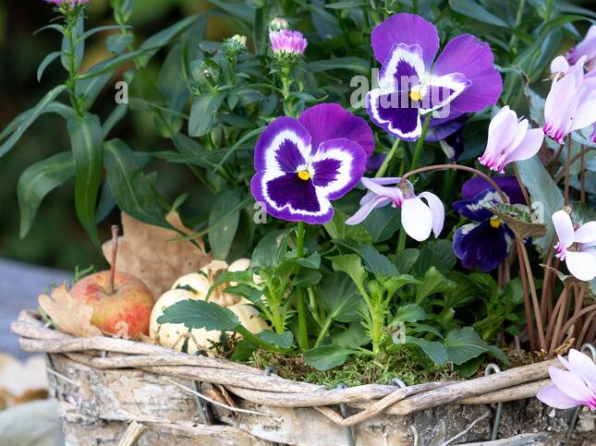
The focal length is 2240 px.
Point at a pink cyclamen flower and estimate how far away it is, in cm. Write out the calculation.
Pixel: (404, 199)
Opposite edges: (364, 195), (443, 222)
Apparent size = √((443 − 364)² + (222 − 195)²) = 83 px
Physical size ≈ 3.5 cm
Distance = focal length × physical size ÷ apparent size = 2240 × 3.5 ÷ 83 = 94.5 cm
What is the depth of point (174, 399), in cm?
97.3
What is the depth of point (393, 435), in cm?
91.6
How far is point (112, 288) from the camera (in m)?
1.032
